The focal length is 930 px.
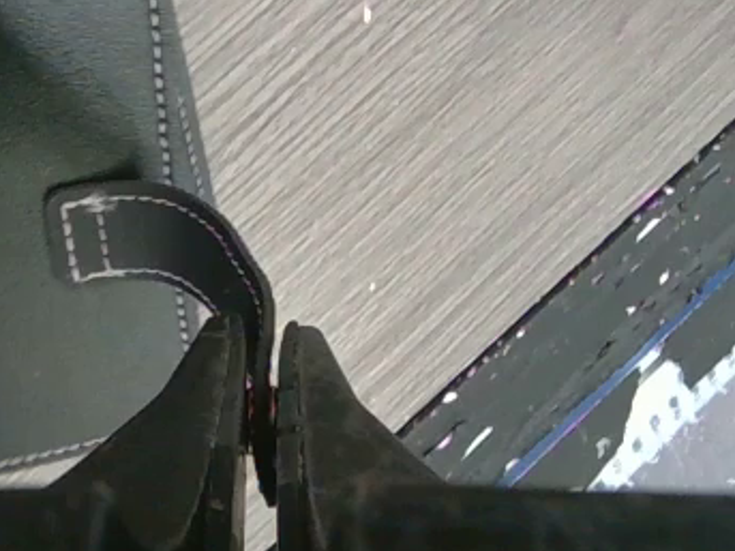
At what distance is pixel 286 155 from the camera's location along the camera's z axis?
219 millimetres

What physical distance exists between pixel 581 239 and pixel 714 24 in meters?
0.076

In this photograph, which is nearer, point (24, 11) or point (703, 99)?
point (24, 11)

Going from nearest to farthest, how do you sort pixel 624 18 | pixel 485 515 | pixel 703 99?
pixel 485 515 → pixel 624 18 → pixel 703 99

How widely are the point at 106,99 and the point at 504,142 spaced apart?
4.96 inches

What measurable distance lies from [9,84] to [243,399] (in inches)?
3.32

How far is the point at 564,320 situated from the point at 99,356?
0.177 m

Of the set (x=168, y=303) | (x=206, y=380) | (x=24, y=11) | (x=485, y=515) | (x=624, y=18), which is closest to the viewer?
(x=485, y=515)

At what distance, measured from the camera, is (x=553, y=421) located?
0.350 metres

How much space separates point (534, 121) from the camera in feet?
0.864

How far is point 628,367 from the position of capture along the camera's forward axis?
0.356 m

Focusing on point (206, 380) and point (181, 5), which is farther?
point (181, 5)

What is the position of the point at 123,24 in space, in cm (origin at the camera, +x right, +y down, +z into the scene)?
(-4.5, -4.6, 16.5)

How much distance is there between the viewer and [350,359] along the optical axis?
268mm

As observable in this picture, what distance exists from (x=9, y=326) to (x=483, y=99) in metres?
0.135

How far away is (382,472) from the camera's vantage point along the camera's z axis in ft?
0.283

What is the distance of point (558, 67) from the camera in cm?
25.8

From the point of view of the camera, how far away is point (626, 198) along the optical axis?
0.307 m

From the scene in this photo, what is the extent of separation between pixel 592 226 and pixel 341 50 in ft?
0.410

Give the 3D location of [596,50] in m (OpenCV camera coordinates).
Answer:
(0.063, -0.063, 0.263)

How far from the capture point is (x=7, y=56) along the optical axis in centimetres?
15.5

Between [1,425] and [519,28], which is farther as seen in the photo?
[519,28]

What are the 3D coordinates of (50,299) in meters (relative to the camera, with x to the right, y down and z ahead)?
(-0.064, 0.005, 0.181)
